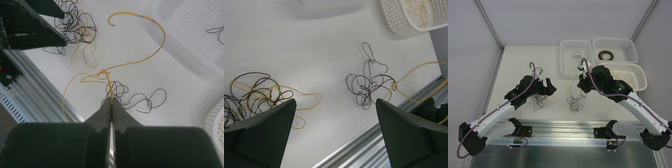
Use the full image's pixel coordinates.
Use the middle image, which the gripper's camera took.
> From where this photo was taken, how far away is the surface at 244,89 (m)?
I'd estimate 0.259 m.
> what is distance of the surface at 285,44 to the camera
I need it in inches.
I'd say 11.9 in.
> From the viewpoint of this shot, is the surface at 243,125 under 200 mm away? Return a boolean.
true
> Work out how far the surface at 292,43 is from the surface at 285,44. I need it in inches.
approx 0.7 in
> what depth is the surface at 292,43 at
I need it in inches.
12.2 in or so.
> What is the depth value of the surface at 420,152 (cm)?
I'd estimate 7.1 cm.
